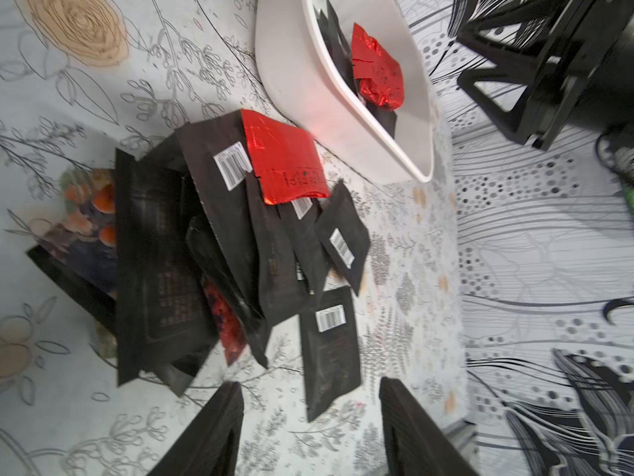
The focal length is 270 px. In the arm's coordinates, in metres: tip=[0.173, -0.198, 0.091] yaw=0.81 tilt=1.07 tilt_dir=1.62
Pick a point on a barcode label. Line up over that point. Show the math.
Barcode label: pixel (232, 161)
Where the gripper would land: (205, 365)
Error right in the picture ≈ -0.007 m, ignoring height (the point only appears right of the landing spot because of the viewpoint)
Error up in the picture ≈ 0.096 m
Picture right, in the arm's axes = (cos(yaw), sin(yaw)) = (cos(0.81), sin(0.81)) = (0.689, 0.724)
Picture up, in the arm's axes = (-sin(yaw), cos(yaw)) = (-0.724, 0.689)
Move = error right · picture right + error up · picture up = -0.007 · (0.689, 0.724) + 0.096 · (-0.724, 0.689) = (-0.074, 0.061) m
New position = tip + move = (0.173, -0.198) + (-0.074, 0.061) = (0.099, -0.137) m
Distance to move = √((-0.074)² + 0.061²) = 0.096 m
Lined up before moving (within 0.02 m)? 0.096 ≥ 0.02, so no
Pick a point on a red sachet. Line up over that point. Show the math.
Red sachet: pixel (377, 70)
Where the gripper would land: (205, 365)
Error right in the picture ≈ 0.148 m
Error up in the picture ≈ 0.247 m
Picture right, in the arm's axes = (cos(yaw), sin(yaw)) = (cos(0.81), sin(0.81)) = (0.689, 0.724)
Picture up, in the arm's axes = (-sin(yaw), cos(yaw)) = (-0.724, 0.689)
Move = error right · picture right + error up · picture up = 0.148 · (0.689, 0.724) + 0.247 · (-0.724, 0.689) = (-0.077, 0.277) m
New position = tip + move = (0.173, -0.198) + (-0.077, 0.277) = (0.096, 0.079) m
Distance to move = √((-0.077)² + 0.277²) = 0.288 m
Lined up before moving (within 0.02 m)? 0.288 ≥ 0.02, so no
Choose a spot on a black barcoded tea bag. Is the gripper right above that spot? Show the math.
Black barcoded tea bag: pixel (327, 326)
Where the gripper would land: (205, 365)
Error right in the picture ≈ 0.120 m
Error up in the picture ≈ 0.010 m
Picture right, in the arm's axes = (cos(yaw), sin(yaw)) = (cos(0.81), sin(0.81)) = (0.689, 0.724)
Picture up, in the arm's axes = (-sin(yaw), cos(yaw)) = (-0.724, 0.689)
Move = error right · picture right + error up · picture up = 0.120 · (0.689, 0.724) + 0.010 · (-0.724, 0.689) = (0.075, 0.094) m
New position = tip + move = (0.173, -0.198) + (0.075, 0.094) = (0.248, -0.104) m
Distance to move = √(0.075² + 0.094²) = 0.120 m
Lined up (within 0.02 m)? 0.120 ≥ 0.02, so no
